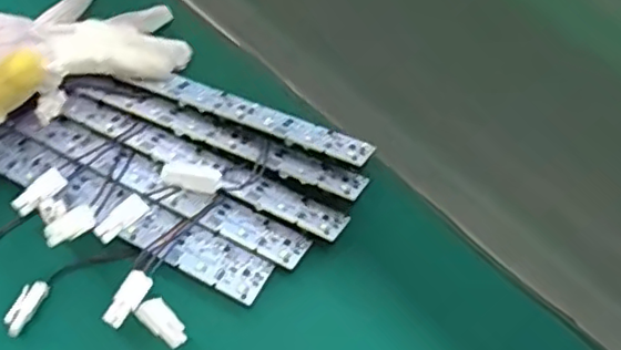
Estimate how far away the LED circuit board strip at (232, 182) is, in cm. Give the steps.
Edge pixels: (73, 94), (346, 225)
Real size ≈ 15.6 cm
Apparent size = √((346 - 73)² + (225 - 94)²) = 303 px
Focal length ≈ 660 px
Depth = focal length · real size / apparent size = 660 · 15.6 / 303 = 34.0 cm
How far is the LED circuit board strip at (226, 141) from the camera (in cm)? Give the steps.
Edge pixels: (79, 77), (362, 190)
Real size ≈ 16.1 cm
Apparent size = √((362 - 79)² + (190 - 77)²) = 305 px
Depth = focal length · real size / apparent size = 660 · 16.1 / 305 = 34.8 cm
